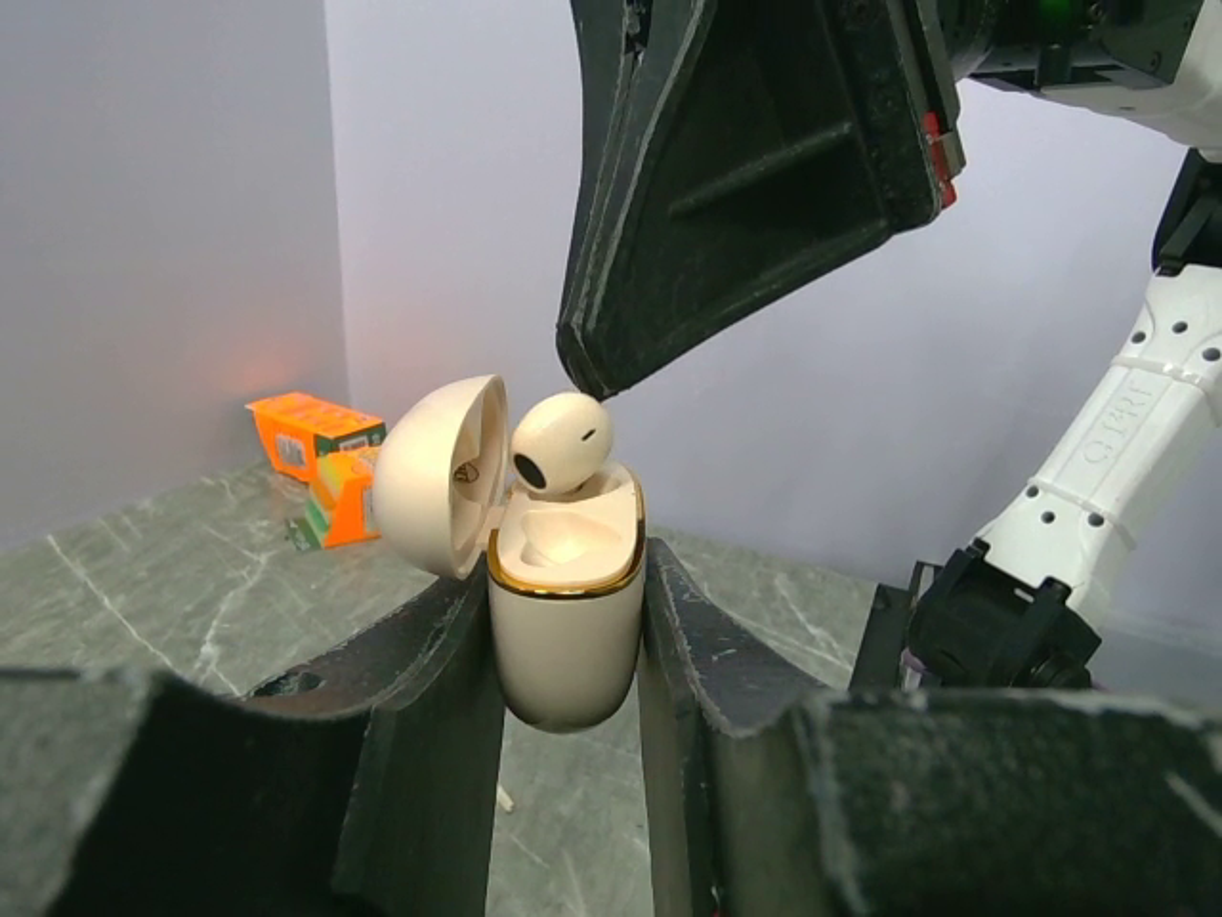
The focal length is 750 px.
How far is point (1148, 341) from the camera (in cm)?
39.7
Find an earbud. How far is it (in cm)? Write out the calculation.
Pixel: (562, 438)
Edges: (522, 482), (600, 404)
Size in pixels = √((600 - 522)² + (482 - 404)²) = 110 px
Physical size ≈ 1.8 cm
Distance from the camera = focal length × physical size / size in pixels = 750 × 1.8 / 110 = 12.3 cm
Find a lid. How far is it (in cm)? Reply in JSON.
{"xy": [440, 478], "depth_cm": 9.8}
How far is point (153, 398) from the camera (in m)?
0.755
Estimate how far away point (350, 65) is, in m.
0.815
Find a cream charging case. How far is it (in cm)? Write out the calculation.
Pixel: (566, 554)
Edges: (427, 395), (633, 675)
Size in pixels = √((633 - 427)² + (675 - 395)²) = 348 px
Physical size ≈ 5.3 cm
Distance from the camera = focal length × physical size / size in pixels = 750 × 5.3 / 348 = 11.4 cm
